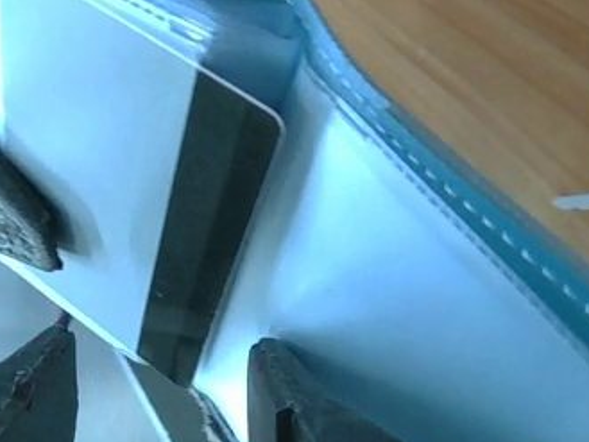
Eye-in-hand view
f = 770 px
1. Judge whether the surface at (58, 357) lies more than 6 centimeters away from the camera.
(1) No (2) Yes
2
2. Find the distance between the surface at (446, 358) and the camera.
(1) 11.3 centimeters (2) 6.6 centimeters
1
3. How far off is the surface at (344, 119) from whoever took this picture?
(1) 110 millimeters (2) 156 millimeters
1
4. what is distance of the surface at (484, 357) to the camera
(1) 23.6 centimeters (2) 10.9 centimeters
2
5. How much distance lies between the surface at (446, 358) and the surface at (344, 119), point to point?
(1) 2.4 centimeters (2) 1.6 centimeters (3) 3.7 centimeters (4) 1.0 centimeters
3
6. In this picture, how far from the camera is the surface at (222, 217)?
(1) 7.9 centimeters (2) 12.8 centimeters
2
